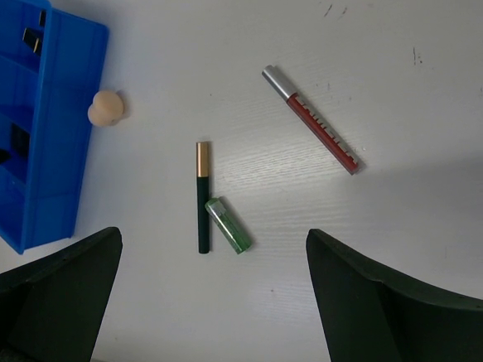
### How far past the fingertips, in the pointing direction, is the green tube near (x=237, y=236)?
about 11.1 centimetres

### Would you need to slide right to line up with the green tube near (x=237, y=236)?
yes

